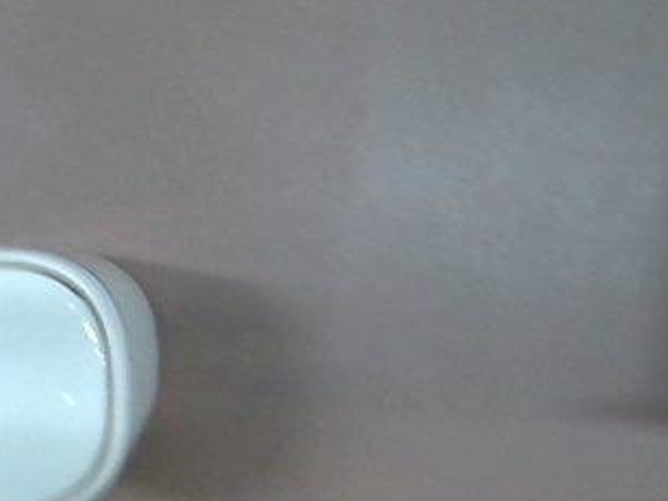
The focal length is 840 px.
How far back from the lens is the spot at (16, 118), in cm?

49.7

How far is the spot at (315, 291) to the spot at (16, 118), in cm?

20.9

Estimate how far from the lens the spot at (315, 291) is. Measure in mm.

511

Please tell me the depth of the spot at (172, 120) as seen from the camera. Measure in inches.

19.7

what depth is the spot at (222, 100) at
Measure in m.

0.503

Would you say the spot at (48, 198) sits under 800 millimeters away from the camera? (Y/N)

Y

